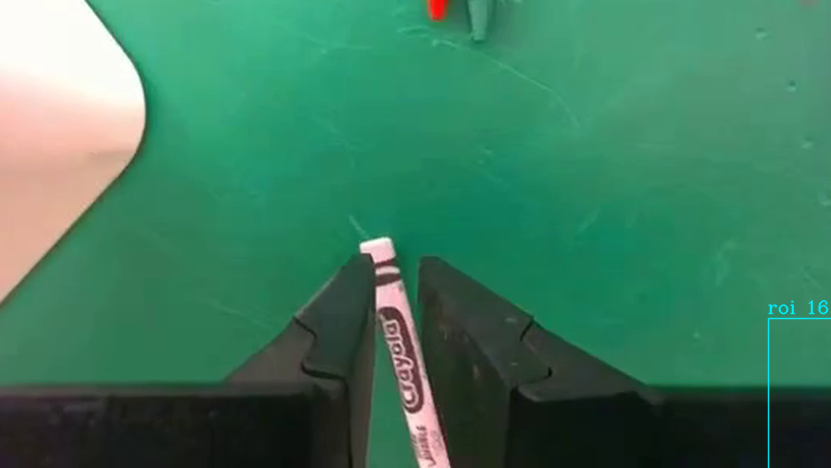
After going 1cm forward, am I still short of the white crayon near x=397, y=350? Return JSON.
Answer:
{"result": true}
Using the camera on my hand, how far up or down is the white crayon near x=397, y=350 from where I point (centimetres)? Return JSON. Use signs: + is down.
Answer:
{"down_cm": 3.5}
